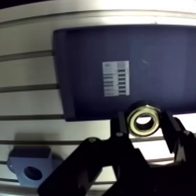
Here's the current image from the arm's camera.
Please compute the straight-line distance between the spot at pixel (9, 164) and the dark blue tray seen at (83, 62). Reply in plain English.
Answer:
Around 23.9 centimeters, point to point.
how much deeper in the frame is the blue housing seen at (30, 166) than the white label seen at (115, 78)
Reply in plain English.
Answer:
Estimated 5.0 centimeters.
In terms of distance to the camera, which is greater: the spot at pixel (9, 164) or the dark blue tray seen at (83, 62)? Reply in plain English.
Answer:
Looks like the spot at pixel (9, 164).
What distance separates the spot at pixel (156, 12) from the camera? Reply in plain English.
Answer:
24.7 centimeters from the camera.
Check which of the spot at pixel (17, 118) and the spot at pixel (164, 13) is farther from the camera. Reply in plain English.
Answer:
That would be the spot at pixel (17, 118).
